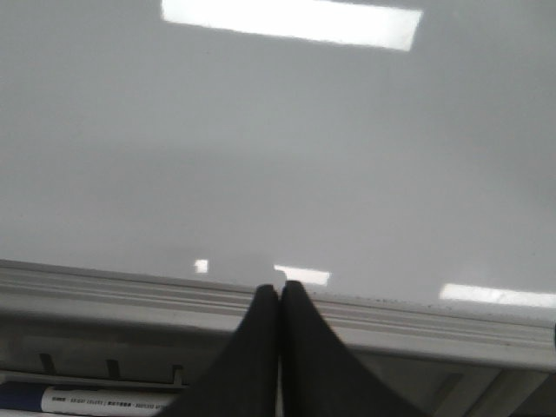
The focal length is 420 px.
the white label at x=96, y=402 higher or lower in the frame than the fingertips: Lower
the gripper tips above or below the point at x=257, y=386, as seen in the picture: Above
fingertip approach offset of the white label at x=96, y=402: 0.108 metres
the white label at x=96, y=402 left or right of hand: Left
